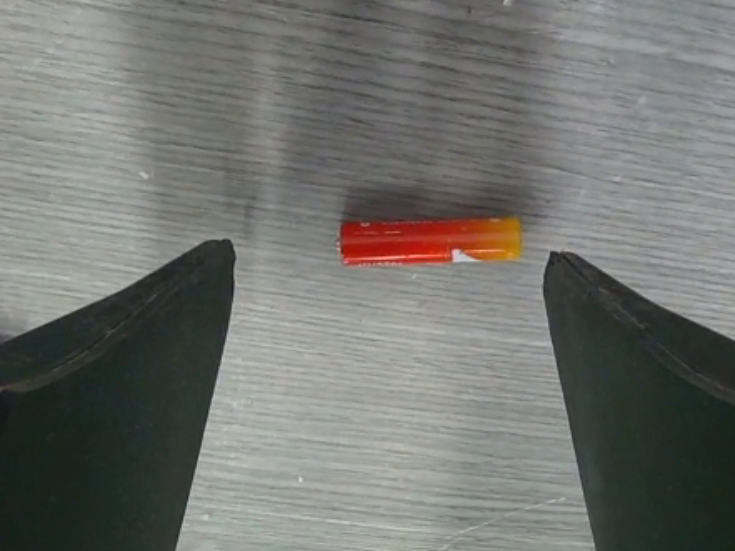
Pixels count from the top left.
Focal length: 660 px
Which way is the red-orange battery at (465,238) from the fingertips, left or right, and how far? right: 1.8 cm
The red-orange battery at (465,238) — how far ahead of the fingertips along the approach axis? 0.5 cm
